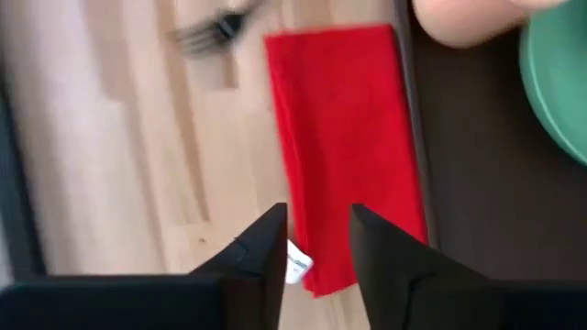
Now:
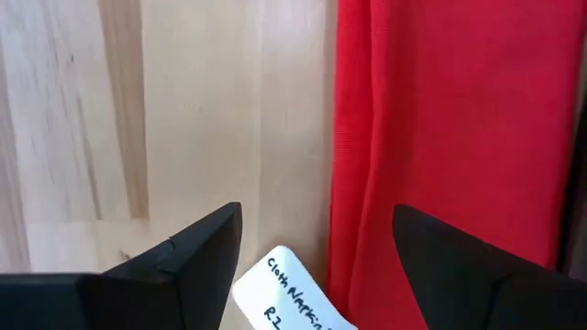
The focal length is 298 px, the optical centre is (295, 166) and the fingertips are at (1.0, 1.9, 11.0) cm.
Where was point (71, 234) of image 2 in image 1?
[178, 232]
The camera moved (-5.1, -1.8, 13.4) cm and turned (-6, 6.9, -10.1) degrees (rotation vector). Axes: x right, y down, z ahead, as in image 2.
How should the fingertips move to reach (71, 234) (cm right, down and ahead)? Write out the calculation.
In image 1: (178, 232)
Lens distortion: small
With the camera's turn undone = (178, 232) rotated by (6, -6.9, 10.1) degrees = (129, 177)
Shift in x = 129 - 71 = 58 px
Pixels from centre = 129 - 295 = -166 px
Depth = (focal length × move right - pixels from centre × move ahead) / shift = (298 × (-5.1) - (-166) × 13.4) / 58 = (-1519.8 - (-2224.4)) / 58 = 704.6 / 58 = 12.1 cm
Right of the camera = (x - centre x) × depth / focal length = (71 - 295) × 12.1 / 298 = -9.1 cm
Down from the camera = (y - centre y) × depth / focal length = (234 - 166) × 12.1 / 298 = 2.8 cm
From the fingertips = (right, down, depth) - fingertips = (-9.1, 2.8, 12.1) - (1.0, 1.9, 11.0) = (-10.1, 0.9, 1.1) cm
Between the fingers? no
